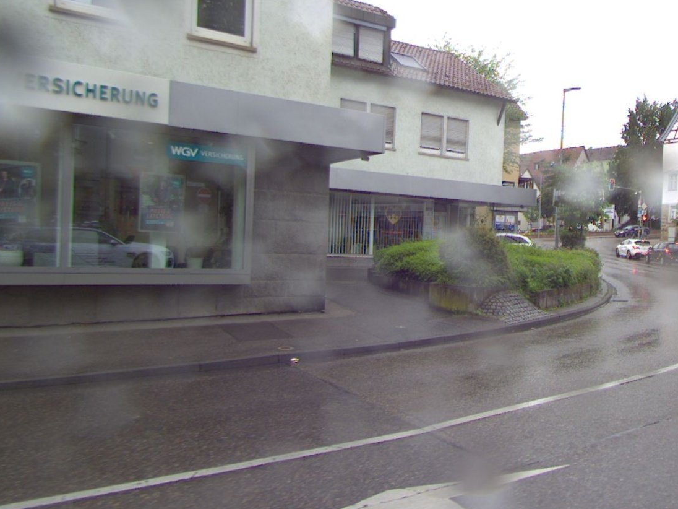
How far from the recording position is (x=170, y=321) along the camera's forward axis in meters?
10.1

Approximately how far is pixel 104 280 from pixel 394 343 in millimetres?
4464

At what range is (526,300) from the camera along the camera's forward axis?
495 inches

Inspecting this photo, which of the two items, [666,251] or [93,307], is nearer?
[93,307]

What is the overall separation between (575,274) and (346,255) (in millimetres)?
8381

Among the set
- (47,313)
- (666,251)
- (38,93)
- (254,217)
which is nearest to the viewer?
(38,93)

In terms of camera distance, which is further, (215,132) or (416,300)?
(416,300)

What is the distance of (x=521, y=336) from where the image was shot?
13393 millimetres

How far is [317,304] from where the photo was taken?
449 inches

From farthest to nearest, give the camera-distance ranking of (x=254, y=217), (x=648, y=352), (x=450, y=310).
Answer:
1. (x=450, y=310)
2. (x=254, y=217)
3. (x=648, y=352)

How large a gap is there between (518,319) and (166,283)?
20.9 ft

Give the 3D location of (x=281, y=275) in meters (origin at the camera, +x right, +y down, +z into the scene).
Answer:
(-0.98, 0.35, 11.17)

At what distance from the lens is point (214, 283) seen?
35.2 ft

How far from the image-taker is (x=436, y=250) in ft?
42.9

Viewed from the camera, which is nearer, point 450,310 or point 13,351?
point 13,351

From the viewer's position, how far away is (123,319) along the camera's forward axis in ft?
33.0

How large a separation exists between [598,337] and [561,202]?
1342 cm

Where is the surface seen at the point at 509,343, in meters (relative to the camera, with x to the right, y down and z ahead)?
(3.75, 1.89, 13.00)

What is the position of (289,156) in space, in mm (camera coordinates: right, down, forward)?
(-835, -1678, 11094)

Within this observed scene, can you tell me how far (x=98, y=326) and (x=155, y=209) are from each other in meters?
1.90

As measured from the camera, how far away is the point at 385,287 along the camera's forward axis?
15008mm

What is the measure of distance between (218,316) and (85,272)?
2.05 metres

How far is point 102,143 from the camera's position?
50.5ft
